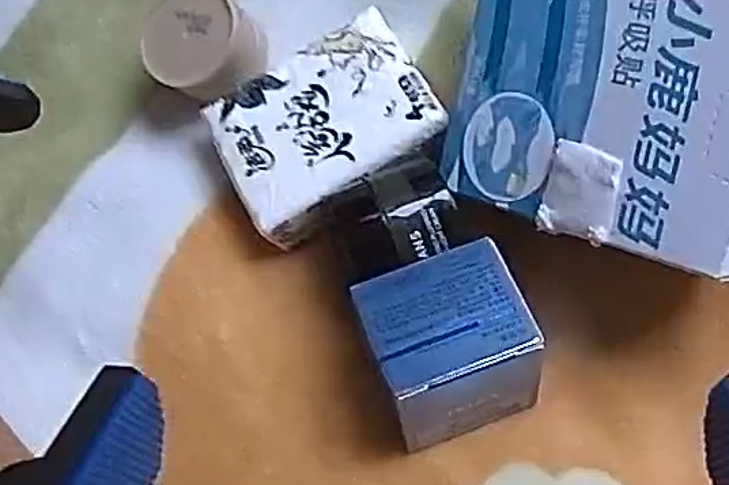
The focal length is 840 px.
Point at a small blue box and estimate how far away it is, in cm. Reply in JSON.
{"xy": [457, 341], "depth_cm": 18.2}
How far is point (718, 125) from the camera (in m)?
0.170
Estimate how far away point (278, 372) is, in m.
0.217
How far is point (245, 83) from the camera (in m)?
0.240
